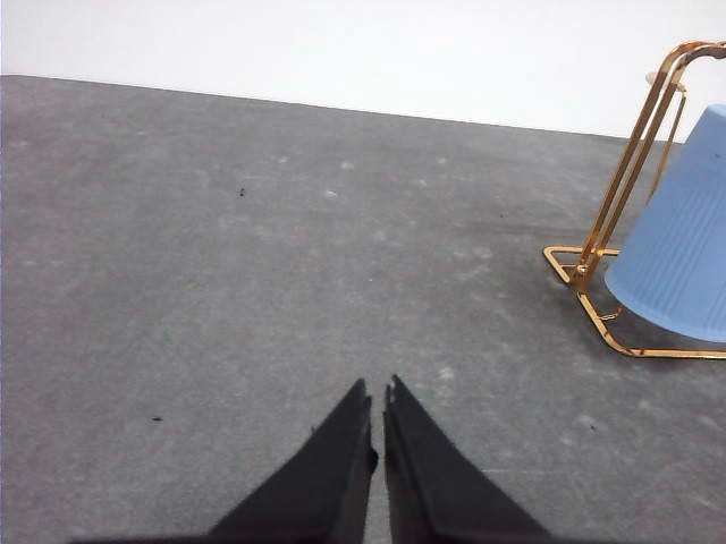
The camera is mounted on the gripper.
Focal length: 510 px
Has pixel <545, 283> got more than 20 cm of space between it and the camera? Yes
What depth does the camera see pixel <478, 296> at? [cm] 36.6 cm
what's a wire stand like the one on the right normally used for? Holding or supporting something
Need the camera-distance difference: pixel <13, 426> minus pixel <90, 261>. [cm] -11.0 cm
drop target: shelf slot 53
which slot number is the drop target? Slot 53
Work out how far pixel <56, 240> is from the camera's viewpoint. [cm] 35.6 cm
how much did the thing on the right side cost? I can't tell its price from the photo.
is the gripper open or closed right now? It looks closed or nearly so, with the two dark fingertips almost touching.
